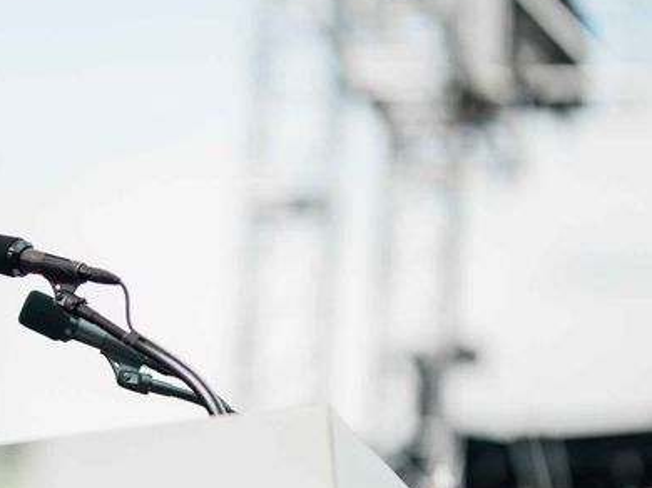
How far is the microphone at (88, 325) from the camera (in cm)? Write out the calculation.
Edge pixels: (21, 307), (143, 353)
Real span across the view ≈ 16.3 cm
Span in pixels = sqrt((143 - 21)^2 + (353 - 307)^2) = 130 px
Focal length ≈ 6490 px
Distance = focal length * real span / span in pixels = 6490 * 16.3 / 130 = 813.7 cm
